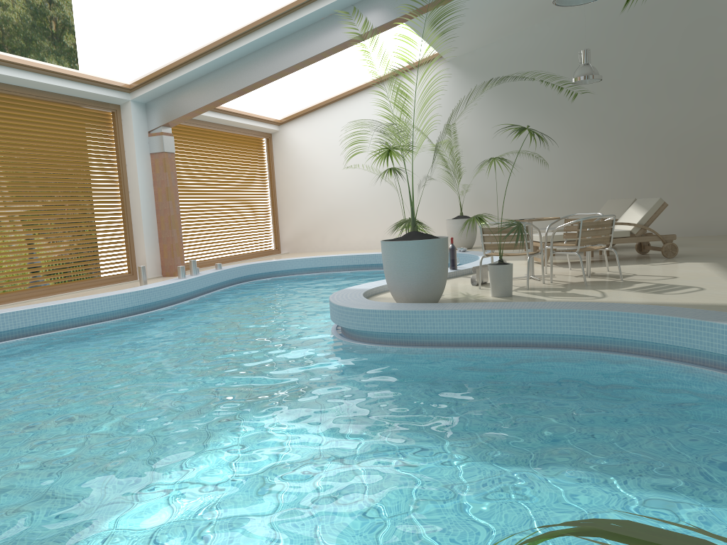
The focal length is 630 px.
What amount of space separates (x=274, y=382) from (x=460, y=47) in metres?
10.6

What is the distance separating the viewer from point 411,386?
4273 mm

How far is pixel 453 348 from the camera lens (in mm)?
5303

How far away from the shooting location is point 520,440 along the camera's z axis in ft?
10.5

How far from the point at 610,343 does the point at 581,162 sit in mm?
9283

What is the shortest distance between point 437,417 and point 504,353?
161cm

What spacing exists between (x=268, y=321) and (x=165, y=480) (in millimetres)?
4386

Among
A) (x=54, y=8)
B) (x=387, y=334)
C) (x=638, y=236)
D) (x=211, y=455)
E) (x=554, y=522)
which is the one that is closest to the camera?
(x=554, y=522)

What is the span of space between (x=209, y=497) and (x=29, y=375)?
3360 mm

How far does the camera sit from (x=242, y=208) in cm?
1477

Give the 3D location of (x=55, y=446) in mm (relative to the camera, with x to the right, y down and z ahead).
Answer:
(-1736, 981, 3543)

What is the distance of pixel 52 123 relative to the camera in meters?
9.65

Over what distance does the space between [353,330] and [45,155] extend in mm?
6357

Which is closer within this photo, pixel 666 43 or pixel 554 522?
pixel 554 522

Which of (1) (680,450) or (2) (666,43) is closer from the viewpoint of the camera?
(1) (680,450)

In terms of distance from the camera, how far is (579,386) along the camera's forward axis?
403cm

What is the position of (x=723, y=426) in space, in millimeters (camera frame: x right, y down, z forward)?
(1826, 782, 3190)

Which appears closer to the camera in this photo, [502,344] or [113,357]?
[502,344]

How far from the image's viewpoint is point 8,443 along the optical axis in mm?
3654

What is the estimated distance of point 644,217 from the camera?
29.1 feet

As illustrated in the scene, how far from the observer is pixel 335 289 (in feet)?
32.4

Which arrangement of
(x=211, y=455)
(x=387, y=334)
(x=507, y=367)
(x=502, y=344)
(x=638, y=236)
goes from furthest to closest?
(x=638, y=236) > (x=387, y=334) > (x=502, y=344) > (x=507, y=367) > (x=211, y=455)

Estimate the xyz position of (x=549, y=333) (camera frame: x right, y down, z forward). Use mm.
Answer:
(1483, 485, 5030)
